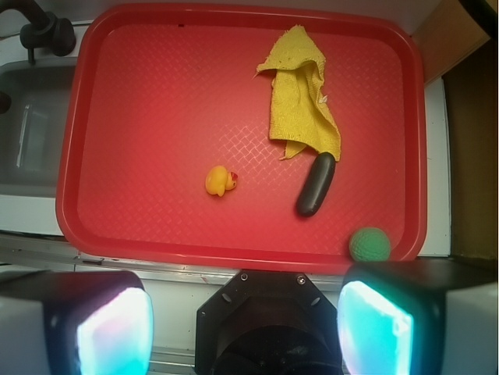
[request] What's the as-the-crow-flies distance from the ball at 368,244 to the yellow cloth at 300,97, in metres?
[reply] 0.176 metres
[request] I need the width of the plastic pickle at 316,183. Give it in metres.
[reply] 0.026 metres
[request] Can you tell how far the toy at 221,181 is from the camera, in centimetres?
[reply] 26.6 centimetres
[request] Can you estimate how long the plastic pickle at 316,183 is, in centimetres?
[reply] 7.2 centimetres
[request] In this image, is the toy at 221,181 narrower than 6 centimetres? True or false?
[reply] true
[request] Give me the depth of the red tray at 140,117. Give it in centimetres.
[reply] 29.7 centimetres
